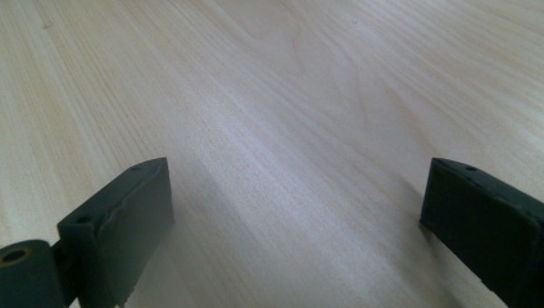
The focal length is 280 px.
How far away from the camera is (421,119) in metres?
0.117

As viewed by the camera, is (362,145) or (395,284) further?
(362,145)

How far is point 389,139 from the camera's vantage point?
0.113m

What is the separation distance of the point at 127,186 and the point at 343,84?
0.098 metres

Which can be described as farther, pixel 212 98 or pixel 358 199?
pixel 212 98

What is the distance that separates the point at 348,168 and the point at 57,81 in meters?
0.137

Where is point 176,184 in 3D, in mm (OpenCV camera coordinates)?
(-36, 11, 105)

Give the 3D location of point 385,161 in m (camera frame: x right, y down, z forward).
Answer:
(0.045, 0.003, 0.108)

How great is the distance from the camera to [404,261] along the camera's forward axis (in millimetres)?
92

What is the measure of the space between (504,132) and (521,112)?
0.015m

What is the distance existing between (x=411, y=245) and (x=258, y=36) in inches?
4.53

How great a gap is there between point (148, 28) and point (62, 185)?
88 millimetres

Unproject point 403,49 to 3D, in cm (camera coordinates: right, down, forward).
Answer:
(6.5, -5.2, 13.6)

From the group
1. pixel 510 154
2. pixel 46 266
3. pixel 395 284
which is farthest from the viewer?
pixel 510 154

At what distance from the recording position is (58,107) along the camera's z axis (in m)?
0.122

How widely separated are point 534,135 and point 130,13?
0.656 ft

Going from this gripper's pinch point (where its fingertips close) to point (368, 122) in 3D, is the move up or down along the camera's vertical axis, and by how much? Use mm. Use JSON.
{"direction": "up", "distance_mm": 22}

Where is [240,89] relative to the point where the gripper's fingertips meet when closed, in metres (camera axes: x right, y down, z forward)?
(-0.023, -0.038, 0.013)

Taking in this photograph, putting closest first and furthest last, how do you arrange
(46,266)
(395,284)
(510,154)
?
1. (46,266)
2. (395,284)
3. (510,154)

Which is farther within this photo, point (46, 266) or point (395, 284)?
point (395, 284)

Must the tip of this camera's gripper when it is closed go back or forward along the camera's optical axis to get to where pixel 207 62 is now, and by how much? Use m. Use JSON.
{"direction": "forward", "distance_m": 0.020}

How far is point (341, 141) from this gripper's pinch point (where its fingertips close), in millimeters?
24

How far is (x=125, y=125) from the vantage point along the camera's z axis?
4.61 inches

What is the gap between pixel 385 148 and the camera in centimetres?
11.1

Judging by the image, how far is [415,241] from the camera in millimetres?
94

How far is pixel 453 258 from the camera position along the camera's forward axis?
92 mm

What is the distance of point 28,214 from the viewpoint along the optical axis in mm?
100
